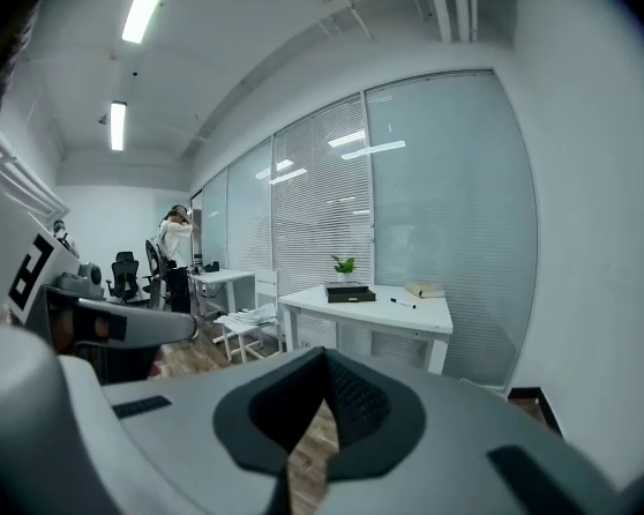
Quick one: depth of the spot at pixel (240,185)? Around 2.12 m.
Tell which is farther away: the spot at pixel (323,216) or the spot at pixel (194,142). The spot at pixel (194,142) is farther.
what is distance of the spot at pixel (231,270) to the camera The depth is 2.17 m.
